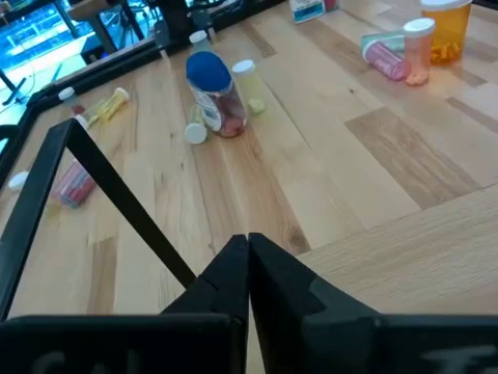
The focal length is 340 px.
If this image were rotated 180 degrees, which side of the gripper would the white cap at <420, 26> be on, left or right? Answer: left
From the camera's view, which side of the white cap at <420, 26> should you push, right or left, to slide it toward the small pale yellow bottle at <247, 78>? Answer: right
